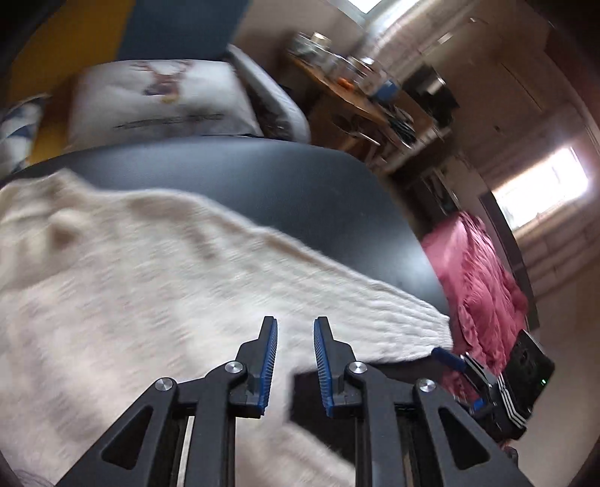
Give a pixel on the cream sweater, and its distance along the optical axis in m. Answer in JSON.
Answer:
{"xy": [158, 270], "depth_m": 0.179}

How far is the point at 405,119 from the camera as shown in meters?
1.307

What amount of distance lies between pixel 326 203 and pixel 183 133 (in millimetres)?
411

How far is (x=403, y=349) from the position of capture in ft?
1.071

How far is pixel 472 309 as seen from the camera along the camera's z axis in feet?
2.536

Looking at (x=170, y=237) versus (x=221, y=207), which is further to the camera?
(x=221, y=207)

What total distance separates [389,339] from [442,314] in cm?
25.6

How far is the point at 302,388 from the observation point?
20.3 centimetres

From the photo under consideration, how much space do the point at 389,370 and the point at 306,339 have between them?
0.546ft

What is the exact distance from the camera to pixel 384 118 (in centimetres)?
108.3

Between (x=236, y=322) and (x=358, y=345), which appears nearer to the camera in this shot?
(x=236, y=322)

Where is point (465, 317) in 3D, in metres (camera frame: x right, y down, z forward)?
(0.699, 0.231, 0.735)

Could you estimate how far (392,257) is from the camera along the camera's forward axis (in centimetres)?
42.9

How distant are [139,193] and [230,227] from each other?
0.106m

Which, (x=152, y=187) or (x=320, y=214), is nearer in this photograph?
(x=152, y=187)

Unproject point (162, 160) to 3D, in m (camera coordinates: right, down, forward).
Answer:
(-0.168, -0.127, 0.239)

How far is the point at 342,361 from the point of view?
0.273ft

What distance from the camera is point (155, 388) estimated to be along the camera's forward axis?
0.059m
